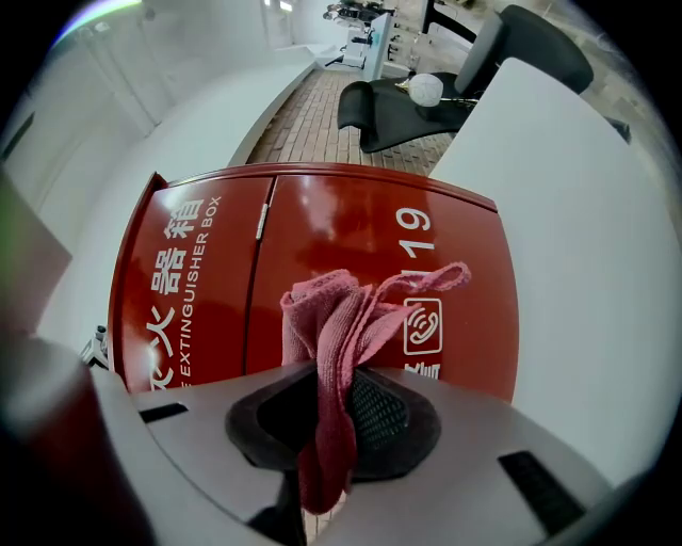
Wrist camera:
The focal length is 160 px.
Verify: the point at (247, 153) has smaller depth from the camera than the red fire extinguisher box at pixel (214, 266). No
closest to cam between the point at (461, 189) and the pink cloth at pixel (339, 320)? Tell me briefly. The closer one is the pink cloth at pixel (339, 320).
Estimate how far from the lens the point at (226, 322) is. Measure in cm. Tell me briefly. Looks like 11.5 cm.
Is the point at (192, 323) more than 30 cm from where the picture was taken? No
